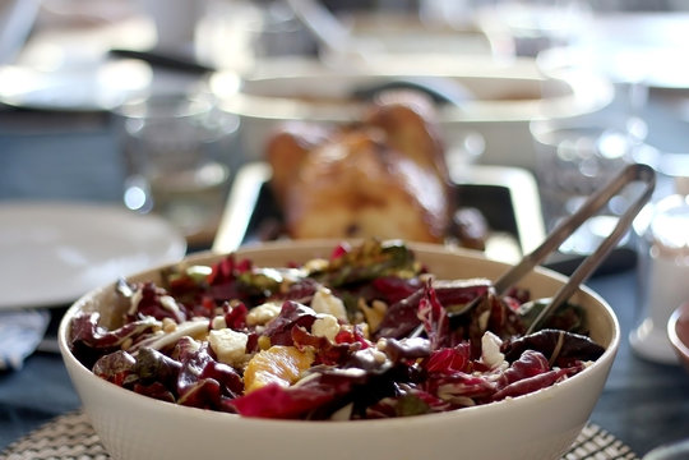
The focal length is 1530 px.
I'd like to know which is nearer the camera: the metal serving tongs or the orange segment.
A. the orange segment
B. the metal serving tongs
A. the orange segment
